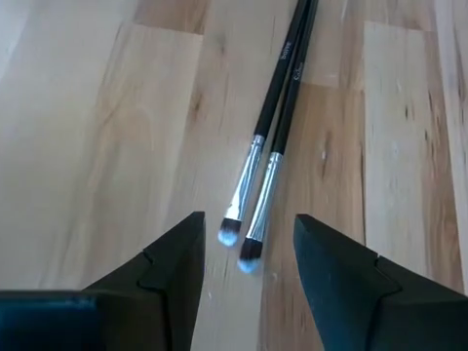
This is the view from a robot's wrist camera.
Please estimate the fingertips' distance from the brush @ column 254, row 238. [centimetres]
2.2 centimetres
